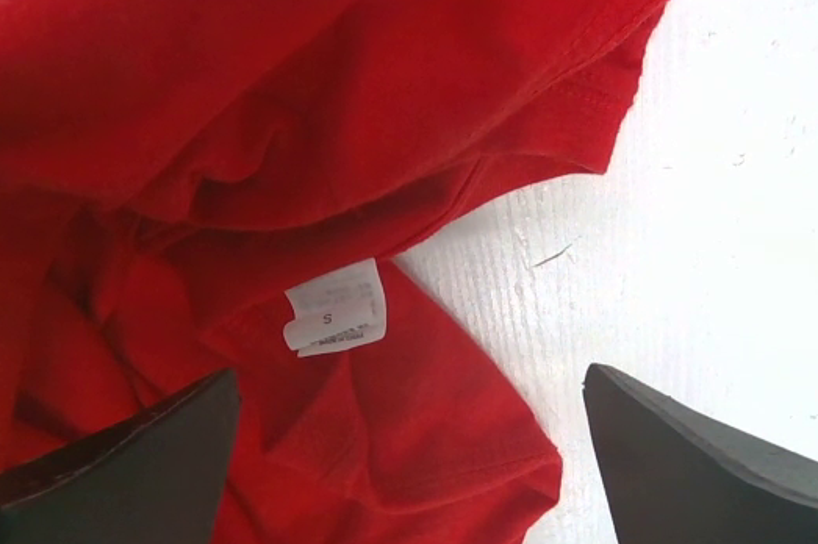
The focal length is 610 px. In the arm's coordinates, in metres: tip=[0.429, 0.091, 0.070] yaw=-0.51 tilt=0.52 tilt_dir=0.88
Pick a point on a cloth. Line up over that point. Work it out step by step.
Cloth: at (175, 122)
Spot straight below the gripper: (396, 306)
Error right in the image ≈ -0.042 m
Error up in the image ≈ 0.063 m
Image right, in the arm's axes = (cos(yaw), sin(yaw)) = (cos(-0.51), sin(-0.51)) = (0.873, -0.488)
Image up, in the arm's axes = (-sin(yaw), cos(yaw)) = (0.488, 0.873)
Move = error right × image right + error up × image up = -0.042 × (0.873, -0.488) + 0.063 × (0.488, 0.873) = (-0.006, 0.075) m
New position = tip + move = (0.429, 0.091) + (-0.006, 0.075) = (0.423, 0.166) m
Distance to move = √((-0.006)² + 0.075²) = 0.075 m
Already lined up (within 0.02 m)? 0.075 ≥ 0.02, so no
